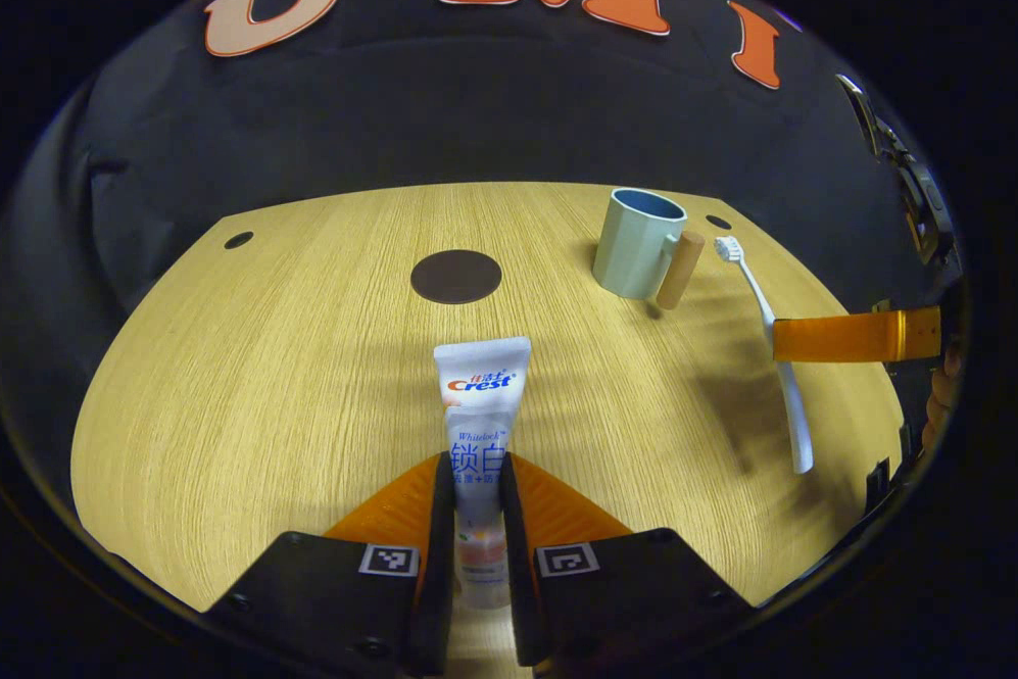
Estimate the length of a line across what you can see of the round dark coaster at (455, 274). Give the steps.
Physical span: about 9.6 cm
Edge pixels: (410, 276), (500, 276)
Apparent span = 500 - 410 = 90 px
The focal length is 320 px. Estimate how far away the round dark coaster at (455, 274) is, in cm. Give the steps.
Distance from the camera = focal length * physical span / apparent span = 320 * 9.6 / 90 = 34.1 cm
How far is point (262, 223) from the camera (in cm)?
47.5
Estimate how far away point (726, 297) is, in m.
0.324
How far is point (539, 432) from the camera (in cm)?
21.0
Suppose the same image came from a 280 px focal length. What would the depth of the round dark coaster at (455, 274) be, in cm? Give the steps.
Distance from the camera = focal length * physical span / apparent span = 280 * 9.6 / 90 = 29.9 cm
